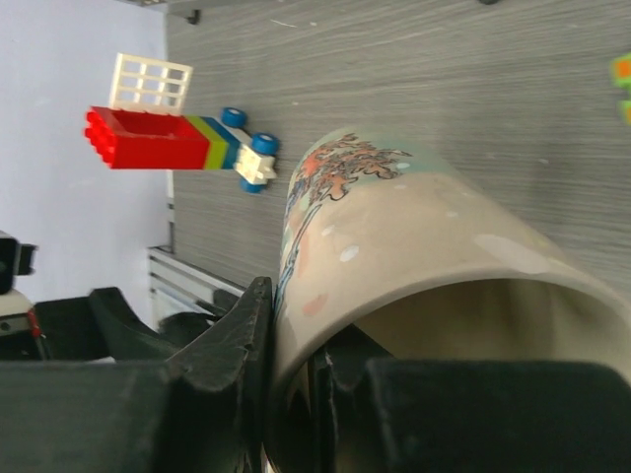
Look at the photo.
| sensor-to-surface at (247, 190) distance | 0.46 metres |
| the surface at (168, 241) distance from lens | 0.74 metres |
| the surface at (106, 32) z-depth | 0.60 metres |
| the surface at (233, 269) distance from viewpoint | 0.54 metres |
| deeper object, the surface at (454, 337) vs the surface at (105, 245) | the surface at (105, 245) |
